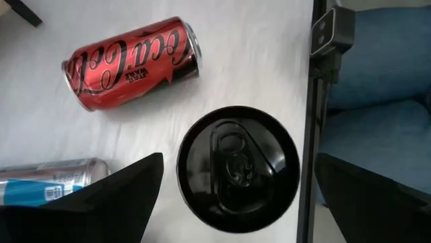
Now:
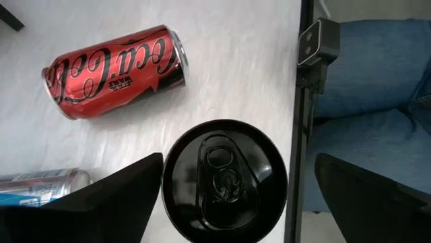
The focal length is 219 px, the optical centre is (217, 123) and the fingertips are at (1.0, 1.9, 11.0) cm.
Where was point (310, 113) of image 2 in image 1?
[324, 104]
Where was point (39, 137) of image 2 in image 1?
[58, 128]
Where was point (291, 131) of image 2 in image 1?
[304, 122]
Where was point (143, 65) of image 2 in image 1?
[158, 56]
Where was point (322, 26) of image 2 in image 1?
[336, 14]
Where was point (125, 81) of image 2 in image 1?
[141, 72]
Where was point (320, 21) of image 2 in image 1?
[334, 9]
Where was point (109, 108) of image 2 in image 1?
[125, 99]
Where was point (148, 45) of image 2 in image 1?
[162, 37]
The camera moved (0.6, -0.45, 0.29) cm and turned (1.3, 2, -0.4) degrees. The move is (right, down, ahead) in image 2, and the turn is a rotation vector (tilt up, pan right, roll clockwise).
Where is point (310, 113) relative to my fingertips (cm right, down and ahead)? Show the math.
In image 1: (324, 104)
Lens distortion: small
Without the rotation = (324, 104) rotated by (-1.3, -2, 0.4) degrees = (315, 110)
Parallax in x = 315 - 310 = 5 px, too small to triangulate
Depth by eye ≈ 26.6 cm
Right of the camera = (x - centre x) * depth / focal length = (310 - 217) * 26.6 / 219 = 11.3 cm
Down from the camera = (y - centre y) * depth / focal length = (113 - 123) * 26.6 / 219 = -1.2 cm
Offset = (right, down, depth) - fingertips = (11.3, -1.2, 26.6) - (1.0, 1.9, 11.0) = (10.3, -3.1, 15.6) cm
Would closing now pinch that exact spot? no
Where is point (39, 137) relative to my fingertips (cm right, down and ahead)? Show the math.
In image 1: (58, 128)
Lens distortion: small
Without the rotation = (58, 128) rotated by (-1.3, -2, 0.4) degrees = (46, 132)
Parallax in x = 46 - 39 = 7 px, too small to triangulate
Depth by eye ≈ 22.6 cm
Right of the camera ≈ -18.7 cm
Down from the camera ≈ 1.4 cm
Offset = (right, down, depth) - fingertips = (-18.7, 1.4, 22.6) - (1.0, 1.9, 11.0) = (-19.7, -0.5, 11.6) cm
Would closing now pinch that exact spot? no
